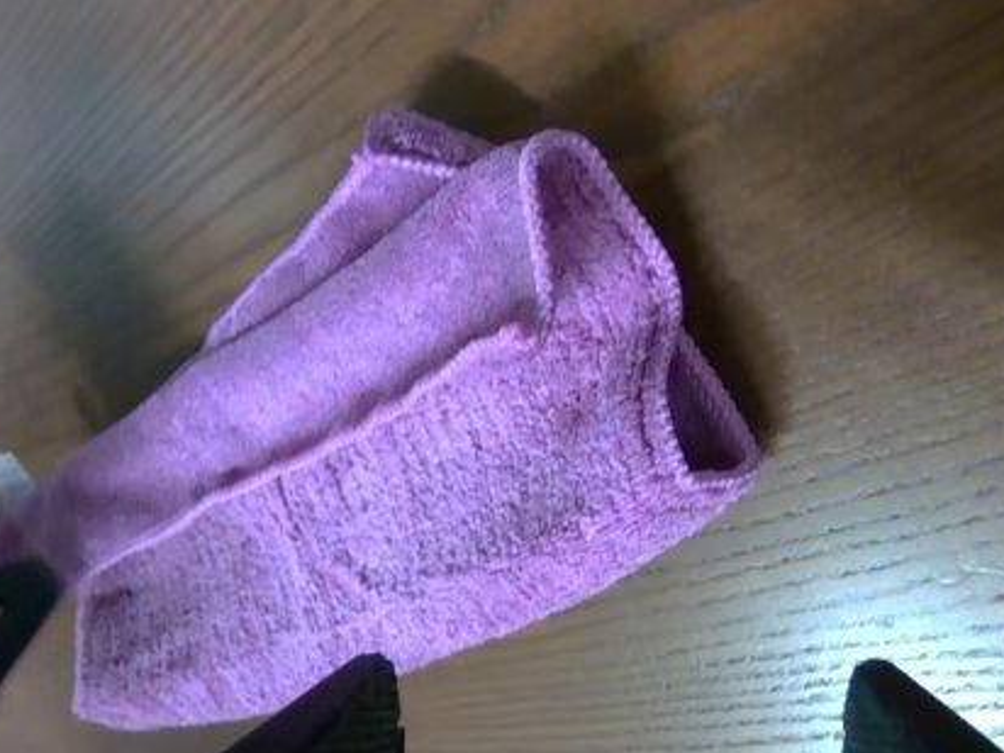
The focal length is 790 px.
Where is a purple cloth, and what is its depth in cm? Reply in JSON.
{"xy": [442, 434], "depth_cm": 20.8}
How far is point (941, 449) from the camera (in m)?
0.155
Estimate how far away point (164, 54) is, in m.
0.259
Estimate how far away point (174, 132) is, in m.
0.264
